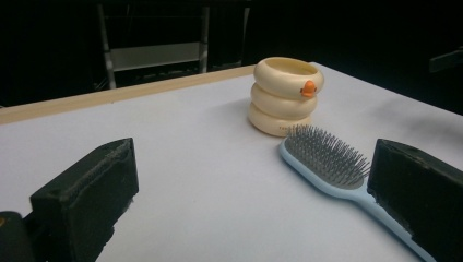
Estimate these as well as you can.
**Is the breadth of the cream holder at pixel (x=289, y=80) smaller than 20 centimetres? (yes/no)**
Yes.

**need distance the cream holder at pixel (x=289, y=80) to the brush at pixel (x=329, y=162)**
11.6 centimetres.

